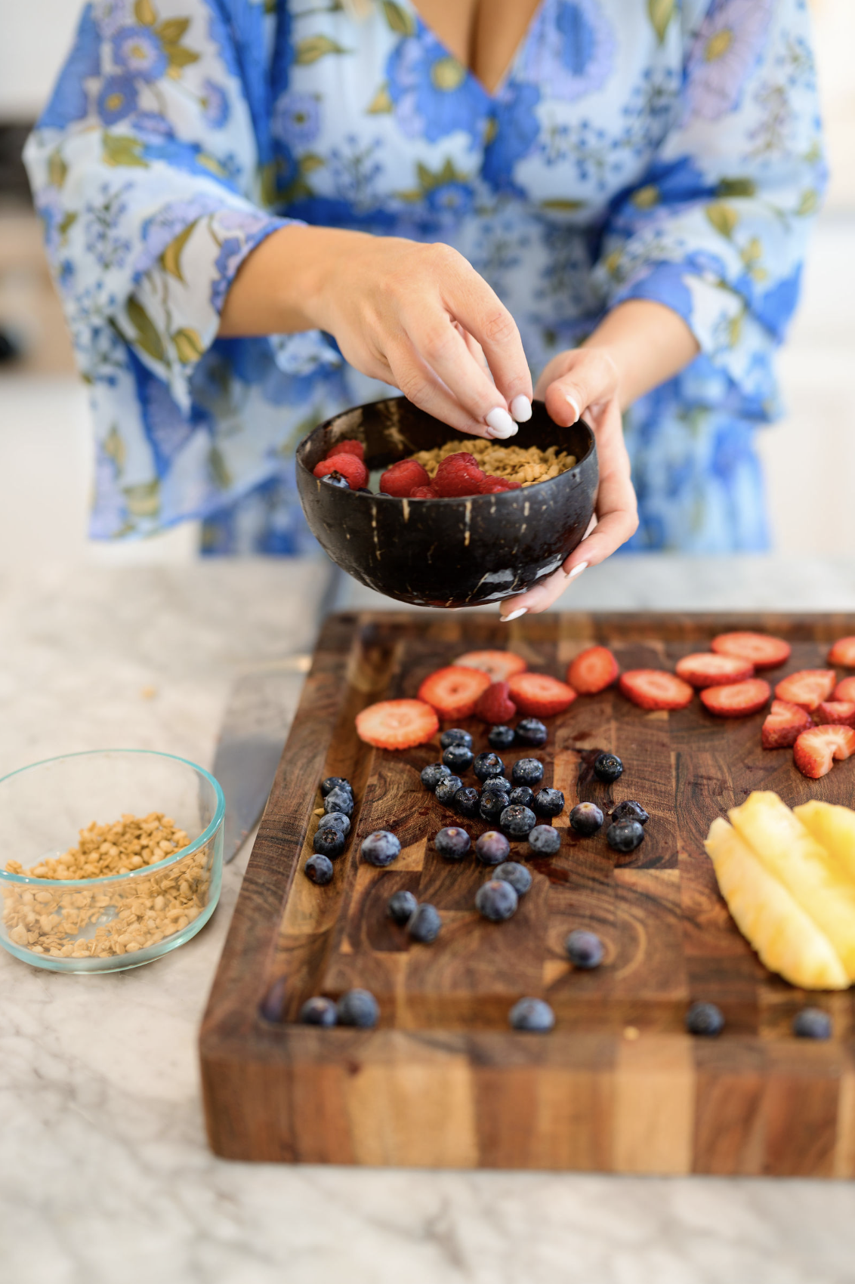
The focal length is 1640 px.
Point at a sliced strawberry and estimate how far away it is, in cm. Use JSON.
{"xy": [397, 723], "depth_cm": 73.5}
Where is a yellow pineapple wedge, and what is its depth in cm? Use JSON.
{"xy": [772, 915], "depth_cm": 59.0}
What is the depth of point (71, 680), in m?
0.85
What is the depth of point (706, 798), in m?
0.68
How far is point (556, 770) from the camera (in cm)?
70.9
